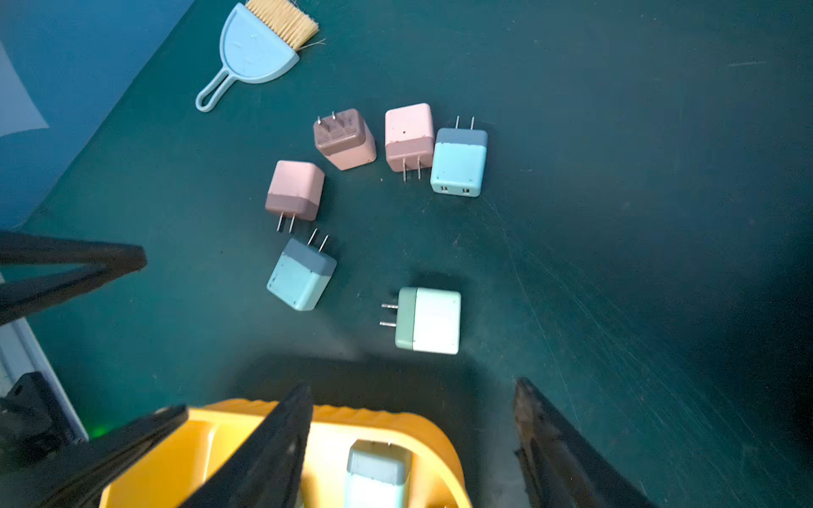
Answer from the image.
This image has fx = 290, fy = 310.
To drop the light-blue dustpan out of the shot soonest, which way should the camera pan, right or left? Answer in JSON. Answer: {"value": "right"}
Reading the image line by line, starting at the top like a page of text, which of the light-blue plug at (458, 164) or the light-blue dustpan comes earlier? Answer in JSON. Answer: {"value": "the light-blue dustpan"}
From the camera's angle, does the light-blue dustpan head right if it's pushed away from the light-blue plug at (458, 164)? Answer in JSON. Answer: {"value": "no"}
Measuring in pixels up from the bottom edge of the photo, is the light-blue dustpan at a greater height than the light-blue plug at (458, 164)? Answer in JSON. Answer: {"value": "yes"}
